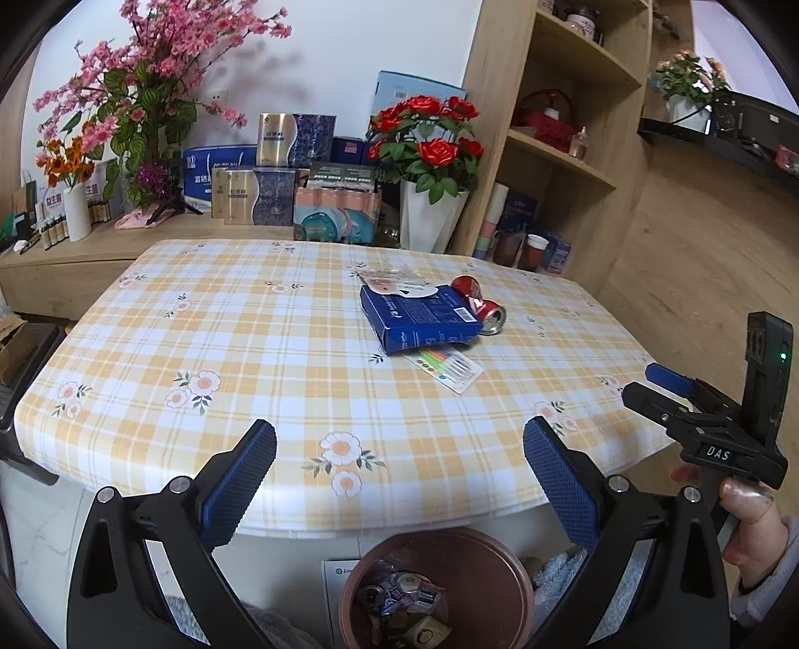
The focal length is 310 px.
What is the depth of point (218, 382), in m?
0.299
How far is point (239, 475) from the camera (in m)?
0.075
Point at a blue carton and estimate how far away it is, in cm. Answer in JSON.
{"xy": [403, 323], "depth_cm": 38.5}
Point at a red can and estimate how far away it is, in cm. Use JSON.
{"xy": [487, 312], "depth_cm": 44.4}
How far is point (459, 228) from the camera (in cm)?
79.1
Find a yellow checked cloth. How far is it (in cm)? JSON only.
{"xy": [209, 339], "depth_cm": 34.8}
